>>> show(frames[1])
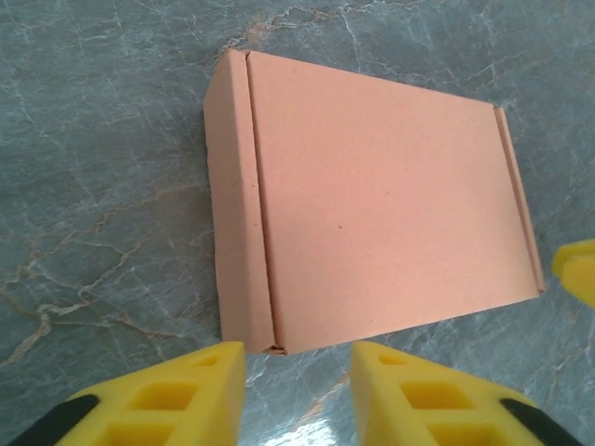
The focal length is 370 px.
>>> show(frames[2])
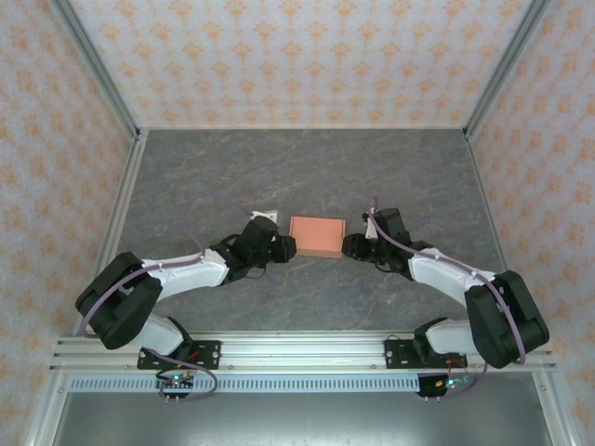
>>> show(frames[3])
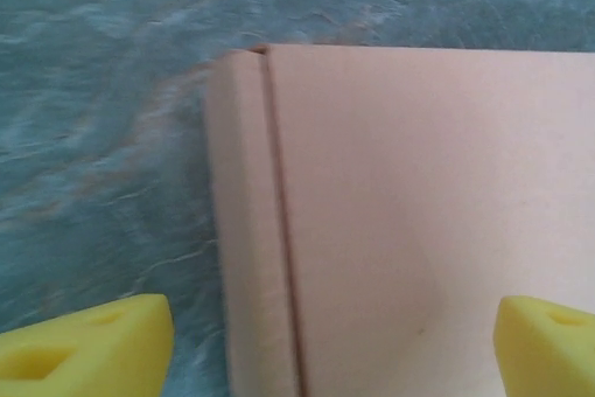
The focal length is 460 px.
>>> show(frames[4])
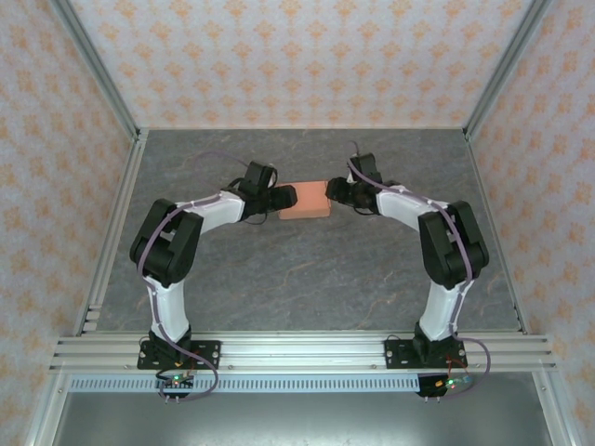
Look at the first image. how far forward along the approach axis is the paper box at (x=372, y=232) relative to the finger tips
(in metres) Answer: Approximately 0.050 meters
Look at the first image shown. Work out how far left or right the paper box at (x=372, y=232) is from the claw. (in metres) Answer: Right by 0.027 meters
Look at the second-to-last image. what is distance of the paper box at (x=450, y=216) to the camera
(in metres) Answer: Approximately 0.107 meters
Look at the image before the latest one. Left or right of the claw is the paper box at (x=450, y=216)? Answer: Right
